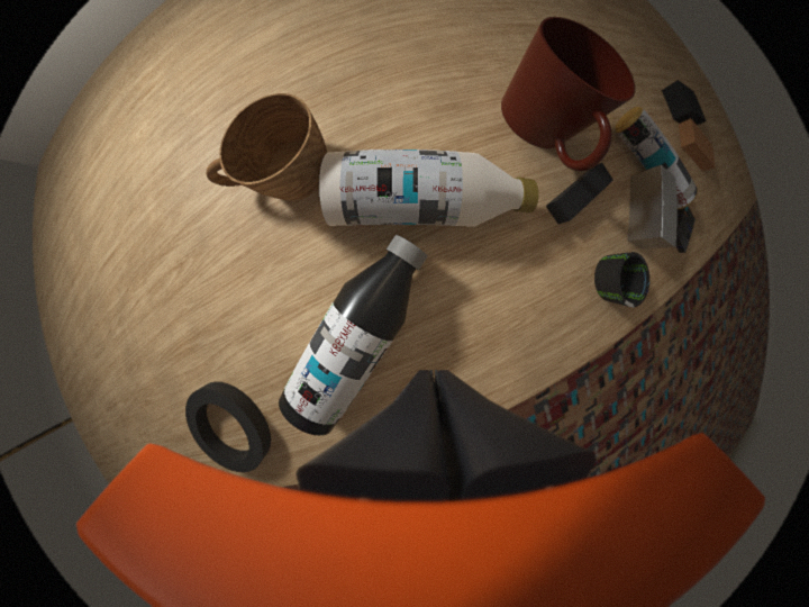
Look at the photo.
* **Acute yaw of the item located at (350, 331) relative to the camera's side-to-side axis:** 57°
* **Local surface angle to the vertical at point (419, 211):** 34°
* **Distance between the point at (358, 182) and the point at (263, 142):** 12 cm
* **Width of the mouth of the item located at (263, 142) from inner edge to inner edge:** 7 cm
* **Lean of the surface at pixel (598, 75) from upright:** 2°
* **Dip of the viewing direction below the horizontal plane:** 84°
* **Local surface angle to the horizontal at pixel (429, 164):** 15°
